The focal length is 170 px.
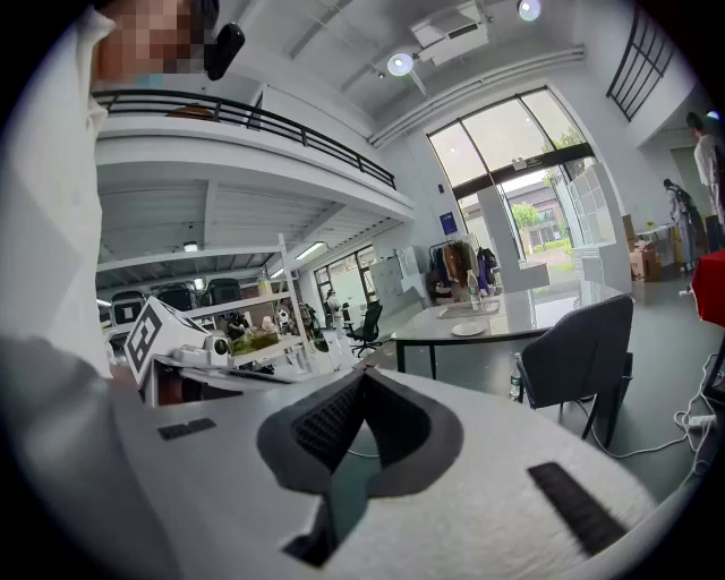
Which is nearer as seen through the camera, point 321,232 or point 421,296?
point 421,296

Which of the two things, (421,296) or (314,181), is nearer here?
(314,181)

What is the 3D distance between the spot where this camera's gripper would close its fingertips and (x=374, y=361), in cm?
266.0

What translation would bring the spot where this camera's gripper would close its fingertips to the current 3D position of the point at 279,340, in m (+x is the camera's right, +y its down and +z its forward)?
(-0.823, 0.503, 1.387)

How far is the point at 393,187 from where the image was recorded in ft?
13.333

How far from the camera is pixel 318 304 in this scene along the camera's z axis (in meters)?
5.945

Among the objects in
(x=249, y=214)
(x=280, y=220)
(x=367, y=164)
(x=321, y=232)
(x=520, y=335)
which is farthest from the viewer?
(x=321, y=232)

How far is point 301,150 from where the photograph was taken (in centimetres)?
169.7

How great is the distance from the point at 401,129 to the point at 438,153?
44.30 inches

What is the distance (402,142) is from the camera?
3824 mm

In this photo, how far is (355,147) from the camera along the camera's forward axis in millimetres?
3234

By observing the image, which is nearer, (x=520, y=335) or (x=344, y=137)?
(x=520, y=335)

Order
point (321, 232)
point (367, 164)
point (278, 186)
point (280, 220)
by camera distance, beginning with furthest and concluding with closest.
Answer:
point (321, 232), point (367, 164), point (280, 220), point (278, 186)

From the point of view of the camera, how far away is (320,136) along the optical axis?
2265 mm

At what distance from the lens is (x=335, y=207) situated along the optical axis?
112.91 inches

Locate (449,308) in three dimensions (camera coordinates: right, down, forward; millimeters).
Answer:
(593, 185, 1131)

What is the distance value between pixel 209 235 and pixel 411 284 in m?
4.165

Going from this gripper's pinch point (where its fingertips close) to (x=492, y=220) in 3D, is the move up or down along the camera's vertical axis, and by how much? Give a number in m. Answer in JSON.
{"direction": "up", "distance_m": 0.880}

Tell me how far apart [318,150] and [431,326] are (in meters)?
3.009

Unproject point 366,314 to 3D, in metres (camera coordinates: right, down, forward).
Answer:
(0.018, 0.578, 3.072)

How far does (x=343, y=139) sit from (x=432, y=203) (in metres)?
2.426

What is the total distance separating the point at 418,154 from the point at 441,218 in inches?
71.93

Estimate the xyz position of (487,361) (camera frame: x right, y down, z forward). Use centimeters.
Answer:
(122.8, 79.8, 141.0)

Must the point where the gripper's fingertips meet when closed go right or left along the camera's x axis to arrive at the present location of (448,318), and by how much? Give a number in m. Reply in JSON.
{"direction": "right", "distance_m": 0.489}

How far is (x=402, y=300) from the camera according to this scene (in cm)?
384.2

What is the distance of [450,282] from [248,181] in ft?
11.759

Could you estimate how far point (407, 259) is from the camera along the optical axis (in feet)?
12.505
